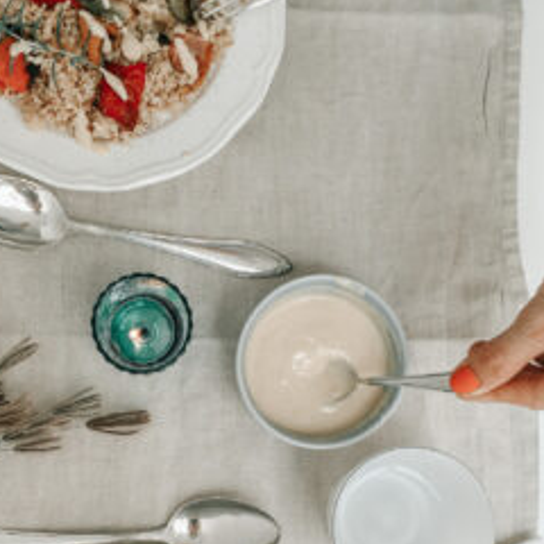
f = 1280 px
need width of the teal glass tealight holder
5.9 cm.

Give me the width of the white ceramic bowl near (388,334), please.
10.0 cm.

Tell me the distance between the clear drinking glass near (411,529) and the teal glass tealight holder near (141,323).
20.0 cm.

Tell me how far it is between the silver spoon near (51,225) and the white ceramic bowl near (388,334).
20.5 cm.

